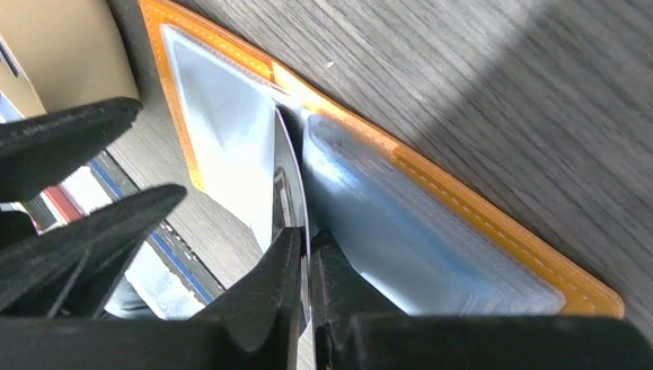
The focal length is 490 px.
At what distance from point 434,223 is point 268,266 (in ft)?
0.128

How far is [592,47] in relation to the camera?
2.88 inches

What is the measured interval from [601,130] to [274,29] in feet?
0.265

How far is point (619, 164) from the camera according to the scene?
8.1cm

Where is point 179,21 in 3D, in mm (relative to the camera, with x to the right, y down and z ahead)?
(-46, -51, 152)

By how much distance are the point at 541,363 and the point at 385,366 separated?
10 mm

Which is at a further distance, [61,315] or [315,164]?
[61,315]

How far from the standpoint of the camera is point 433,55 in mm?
95

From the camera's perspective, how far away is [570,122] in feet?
0.272

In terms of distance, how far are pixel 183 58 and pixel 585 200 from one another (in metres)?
0.128

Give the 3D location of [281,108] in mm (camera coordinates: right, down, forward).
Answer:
(-13, -22, 141)

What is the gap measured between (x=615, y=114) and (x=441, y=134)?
0.118 ft

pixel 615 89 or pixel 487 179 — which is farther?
pixel 487 179

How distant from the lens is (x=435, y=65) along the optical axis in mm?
96

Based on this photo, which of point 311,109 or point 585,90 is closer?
point 585,90

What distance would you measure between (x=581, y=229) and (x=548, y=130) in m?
0.022

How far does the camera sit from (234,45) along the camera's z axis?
140 millimetres

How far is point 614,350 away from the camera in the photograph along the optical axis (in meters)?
0.033

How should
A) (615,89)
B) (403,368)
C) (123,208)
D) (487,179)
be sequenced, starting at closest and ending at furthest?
(403,368)
(615,89)
(487,179)
(123,208)

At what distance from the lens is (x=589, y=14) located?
0.071 meters

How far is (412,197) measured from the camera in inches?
4.58

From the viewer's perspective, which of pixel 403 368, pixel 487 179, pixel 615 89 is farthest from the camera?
pixel 487 179

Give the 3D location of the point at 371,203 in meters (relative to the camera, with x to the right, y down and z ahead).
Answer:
(0.011, 0.005, 0.123)
